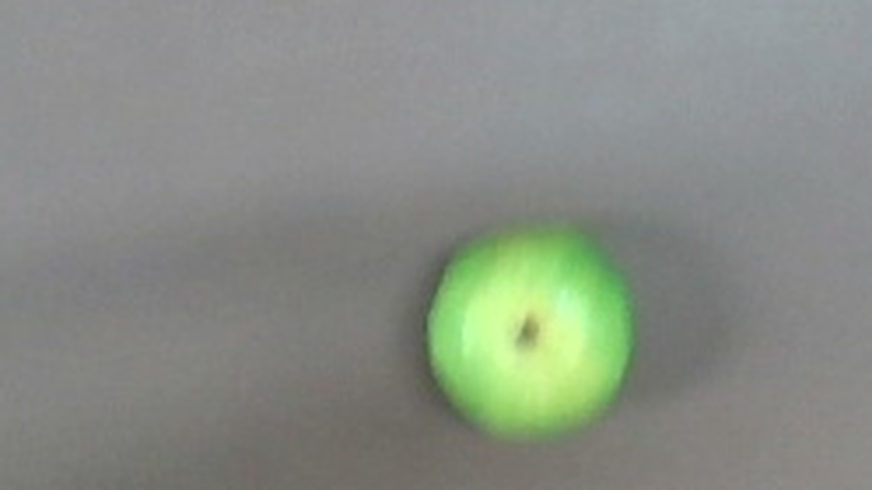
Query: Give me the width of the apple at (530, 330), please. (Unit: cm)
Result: Close to 7.4 centimeters.
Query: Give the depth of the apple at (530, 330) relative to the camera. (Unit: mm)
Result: About 486 millimeters.
